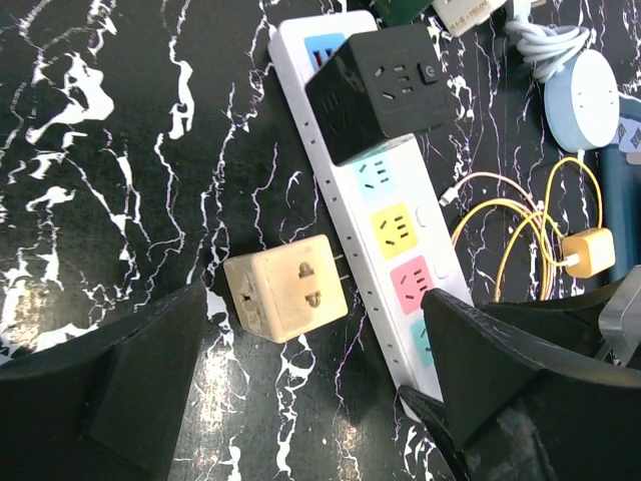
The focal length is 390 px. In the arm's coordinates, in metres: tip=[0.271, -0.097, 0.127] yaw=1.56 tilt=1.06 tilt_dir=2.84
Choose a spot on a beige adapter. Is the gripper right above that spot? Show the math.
Beige adapter: pixel (285, 288)
Going straight down, the gripper lands at: (270, 293)
Error right in the picture ≈ 0.009 m
Error up in the picture ≈ 0.002 m
Picture right, in the arm's axes = (cos(yaw), sin(yaw)) = (cos(1.56), sin(1.56)) = (0.011, 1.000)
Picture up, in the arm's axes = (-sin(yaw), cos(yaw)) = (-1.000, 0.011)
Move = error right × picture right + error up × picture up = 0.009 × (0.011, 1.000) + 0.002 × (-1.000, 0.011) = (-0.002, 0.009) m
New position = tip + move = (0.271, -0.097) + (-0.002, 0.009) = (0.269, -0.088) m
Distance to move = √((-0.002)² + 0.009²) = 0.009 m
Lined up (within 0.02 m)? 0.009 < 0.02, so yes
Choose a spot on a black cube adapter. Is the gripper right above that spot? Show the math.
Black cube adapter: pixel (382, 90)
Going straight down, the gripper lands at: (270, 293)
Error right in the picture ≈ 0.051 m
Error up in the picture ≈ 0.109 m
Picture right, in the arm's axes = (cos(yaw), sin(yaw)) = (cos(1.56), sin(1.56)) = (0.011, 1.000)
Picture up, in the arm's axes = (-sin(yaw), cos(yaw)) = (-1.000, 0.011)
Move = error right × picture right + error up × picture up = 0.051 × (0.011, 1.000) + 0.109 × (-1.000, 0.011) = (-0.108, 0.052) m
New position = tip + move = (0.271, -0.097) + (-0.108, 0.052) = (0.163, -0.045) m
Distance to move = √((-0.108)² + 0.052²) = 0.120 m
Lined up (within 0.02 m)? 0.120 ≥ 0.02, so no
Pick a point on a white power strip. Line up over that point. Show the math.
White power strip: pixel (379, 195)
Going straight down, the gripper lands at: (270, 293)
Error right in the picture ≈ 0.090 m
Error up in the picture ≈ 0.068 m
Picture right, in the arm's axes = (cos(yaw), sin(yaw)) = (cos(1.56), sin(1.56)) = (0.011, 1.000)
Picture up, in the arm's axes = (-sin(yaw), cos(yaw)) = (-1.000, 0.011)
Move = error right × picture right + error up × picture up = 0.090 × (0.011, 1.000) + 0.068 × (-1.000, 0.011) = (-0.067, 0.091) m
New position = tip + move = (0.271, -0.097) + (-0.067, 0.091) = (0.204, -0.006) m
Distance to move = √((-0.067)² + 0.091²) = 0.113 m
Lined up already (within 0.02 m)? 0.113 ≥ 0.02, so no
